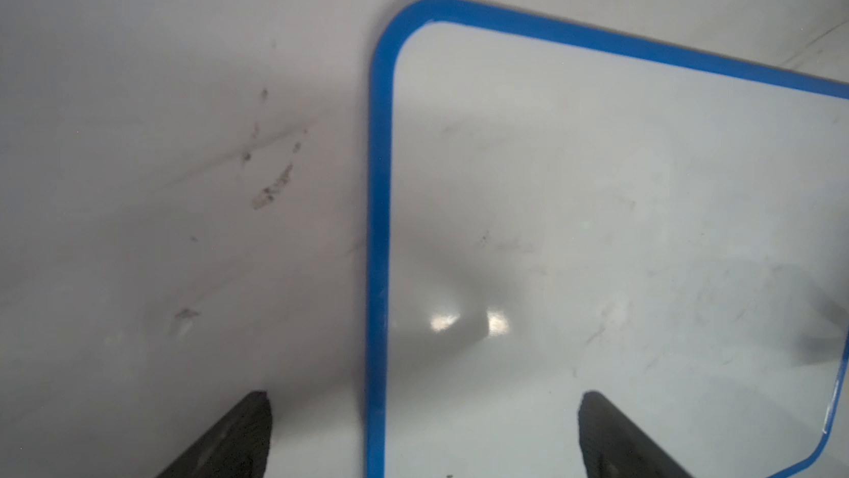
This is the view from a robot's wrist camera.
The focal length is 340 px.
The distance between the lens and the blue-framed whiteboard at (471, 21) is nine centimetres.
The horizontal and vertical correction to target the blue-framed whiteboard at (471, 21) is one centimetre to the right and nine centimetres up.
